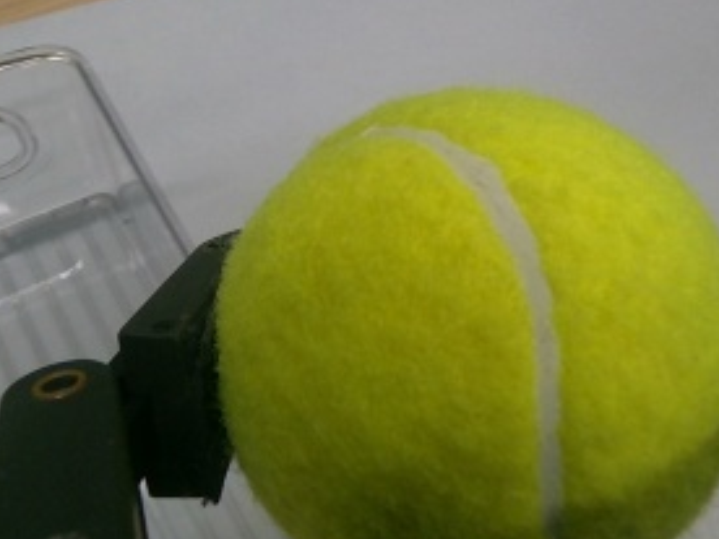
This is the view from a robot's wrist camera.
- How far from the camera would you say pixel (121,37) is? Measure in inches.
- It's about 10.7 in away.
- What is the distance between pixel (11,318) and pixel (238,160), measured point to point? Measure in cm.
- 10.6 cm
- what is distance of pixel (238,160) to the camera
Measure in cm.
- 25.3 cm or so.
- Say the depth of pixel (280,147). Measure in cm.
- 25.9 cm from the camera.
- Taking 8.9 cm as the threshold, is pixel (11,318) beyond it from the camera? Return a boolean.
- True
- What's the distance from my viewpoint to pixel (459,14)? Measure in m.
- I'd estimate 0.317 m.
